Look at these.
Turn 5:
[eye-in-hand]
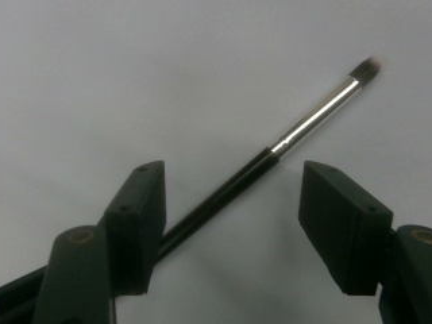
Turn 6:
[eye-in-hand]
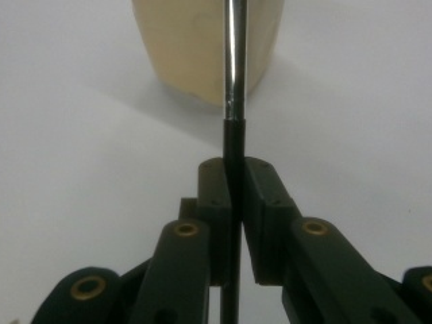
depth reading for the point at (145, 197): 0.210 m.
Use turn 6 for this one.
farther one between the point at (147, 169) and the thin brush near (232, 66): The point at (147, 169).
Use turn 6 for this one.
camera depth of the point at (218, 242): 0.074 m.
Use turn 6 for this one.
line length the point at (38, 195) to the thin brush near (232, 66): 0.193 m.
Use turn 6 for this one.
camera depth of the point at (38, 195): 0.213 m.
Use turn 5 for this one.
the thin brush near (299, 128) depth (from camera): 0.124 m.
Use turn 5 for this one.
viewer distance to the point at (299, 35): 0.124 m.
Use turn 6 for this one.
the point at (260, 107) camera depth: 0.236 m.
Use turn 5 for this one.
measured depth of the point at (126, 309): 0.134 m.
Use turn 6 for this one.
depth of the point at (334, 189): 0.208 m.
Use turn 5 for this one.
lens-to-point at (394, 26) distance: 0.120 m.
